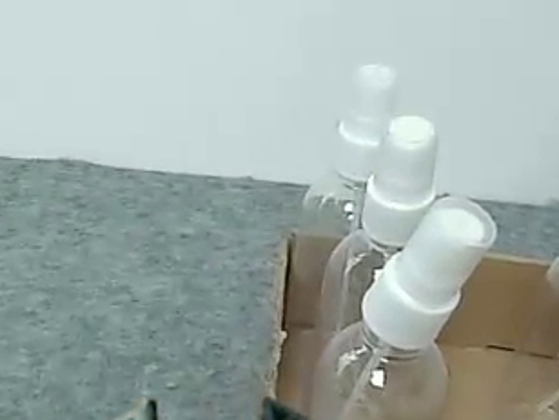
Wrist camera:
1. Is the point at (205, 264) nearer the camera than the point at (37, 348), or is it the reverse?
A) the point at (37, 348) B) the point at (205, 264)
A
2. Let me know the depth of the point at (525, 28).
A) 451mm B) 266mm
A
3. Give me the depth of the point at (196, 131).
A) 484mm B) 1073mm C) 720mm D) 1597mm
A
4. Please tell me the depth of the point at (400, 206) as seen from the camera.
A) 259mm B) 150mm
A
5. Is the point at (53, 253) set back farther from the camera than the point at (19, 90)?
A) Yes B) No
B
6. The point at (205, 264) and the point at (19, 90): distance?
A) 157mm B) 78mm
A
